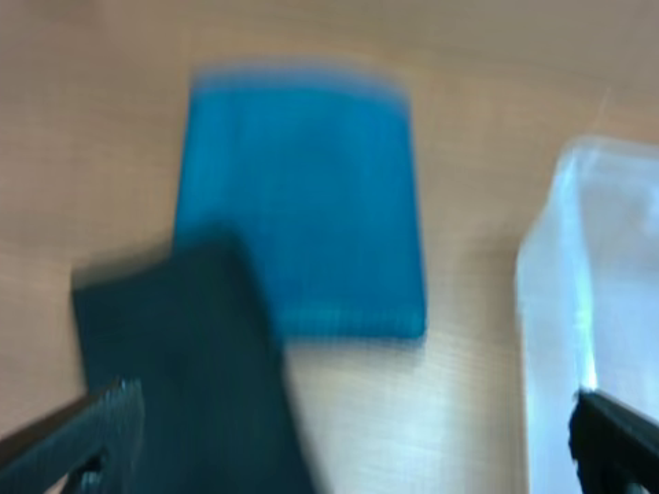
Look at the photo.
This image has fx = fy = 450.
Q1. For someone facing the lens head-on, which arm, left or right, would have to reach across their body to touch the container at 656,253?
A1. right

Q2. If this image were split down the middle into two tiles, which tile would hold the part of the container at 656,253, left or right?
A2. right

